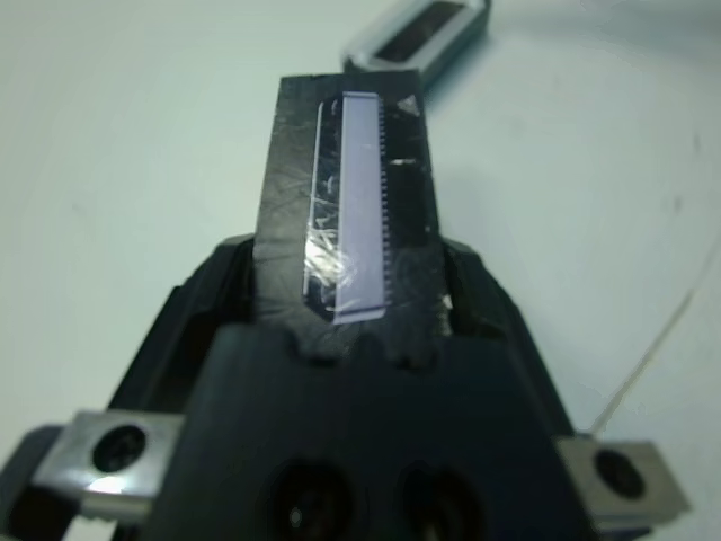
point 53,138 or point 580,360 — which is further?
point 53,138

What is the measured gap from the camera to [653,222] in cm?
14.5

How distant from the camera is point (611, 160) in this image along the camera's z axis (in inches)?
6.51

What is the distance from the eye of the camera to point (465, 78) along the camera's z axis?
0.210 metres

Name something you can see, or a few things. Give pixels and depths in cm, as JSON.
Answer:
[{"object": "lid", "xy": [348, 214], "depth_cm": 9.7}, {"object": "box", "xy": [423, 28], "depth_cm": 20.5}]

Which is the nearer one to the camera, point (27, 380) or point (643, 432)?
point (643, 432)

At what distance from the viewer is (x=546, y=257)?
144mm

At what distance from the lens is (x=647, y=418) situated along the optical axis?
0.109m

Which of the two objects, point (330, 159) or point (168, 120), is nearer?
point (330, 159)

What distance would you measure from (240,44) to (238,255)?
25.3 cm

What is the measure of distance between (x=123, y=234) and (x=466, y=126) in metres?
0.200

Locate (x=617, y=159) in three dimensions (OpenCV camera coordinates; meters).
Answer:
(0.138, -0.057, 0.165)

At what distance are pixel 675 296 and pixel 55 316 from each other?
0.890 feet

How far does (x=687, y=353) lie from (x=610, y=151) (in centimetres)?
10.6

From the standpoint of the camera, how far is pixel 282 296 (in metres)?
0.088

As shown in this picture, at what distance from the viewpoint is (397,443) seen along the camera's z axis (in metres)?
0.043

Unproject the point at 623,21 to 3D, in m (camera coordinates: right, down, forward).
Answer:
(0.198, -0.178, 0.225)

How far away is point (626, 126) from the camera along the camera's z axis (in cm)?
17.5
